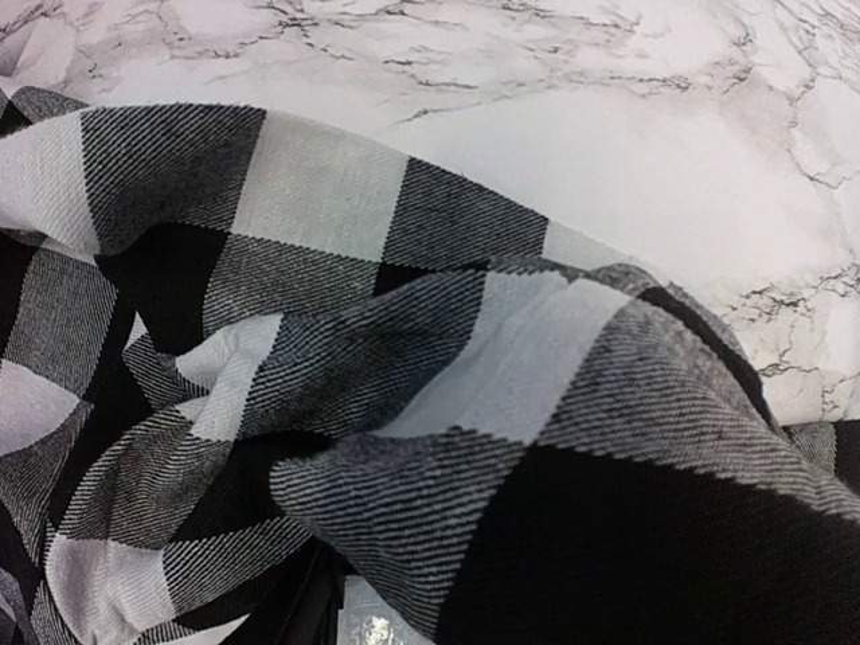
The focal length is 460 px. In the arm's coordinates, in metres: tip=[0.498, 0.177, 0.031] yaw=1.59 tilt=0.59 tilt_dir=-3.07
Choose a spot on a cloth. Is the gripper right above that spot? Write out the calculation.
Cloth: pixel (285, 339)
Spot straight below the gripper: (425, 529)
Error right in the image ≈ -0.026 m
Error up in the image ≈ 0.047 m
Image right, in the arm's axes = (cos(yaw), sin(yaw)) = (cos(1.59), sin(1.59)) = (-0.019, 1.000)
Image up, in the arm's axes = (-sin(yaw), cos(yaw)) = (-1.000, -0.019)
Move = error right · image right + error up · image up = -0.026 · (-0.019, 1.000) + 0.047 · (-1.000, -0.019) = (-0.047, -0.027) m
Goal = tip + move = (0.498, 0.177) + (-0.047, -0.027) = (0.451, 0.150) m
Distance to move = √((-0.047)² + (-0.027)²) = 0.054 m
Lined up (within 0.02 m)? 0.054 ≥ 0.02, so no
